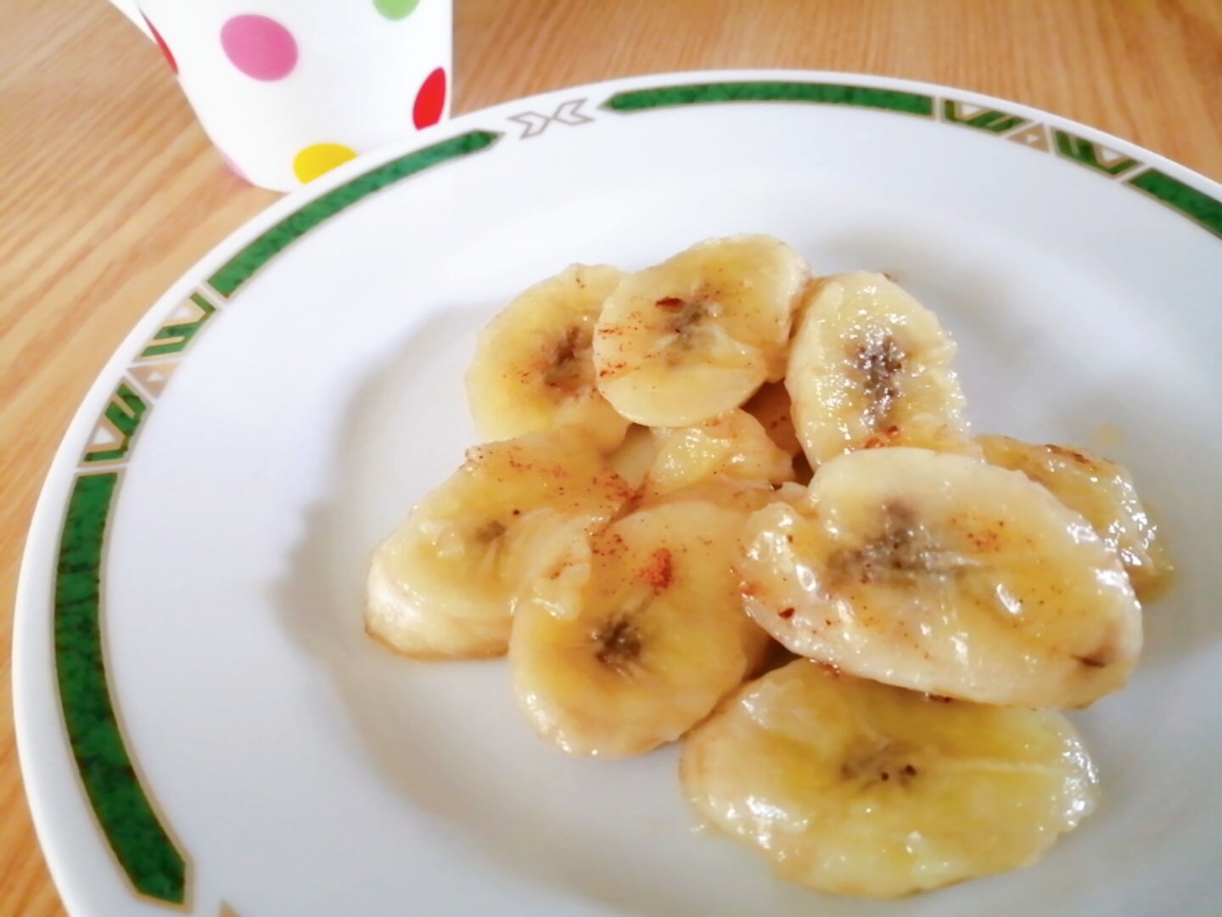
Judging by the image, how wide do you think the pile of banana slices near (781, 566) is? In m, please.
0.094 metres.
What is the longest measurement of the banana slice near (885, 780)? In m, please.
0.050 metres.
